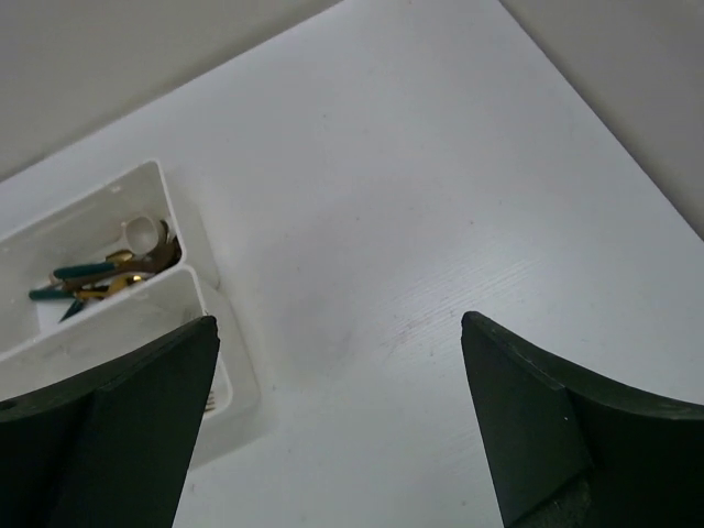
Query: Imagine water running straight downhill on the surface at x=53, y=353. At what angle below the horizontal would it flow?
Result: 88 deg
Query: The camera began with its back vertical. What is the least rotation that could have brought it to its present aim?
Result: 67 deg
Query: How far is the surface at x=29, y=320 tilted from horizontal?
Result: 80 deg
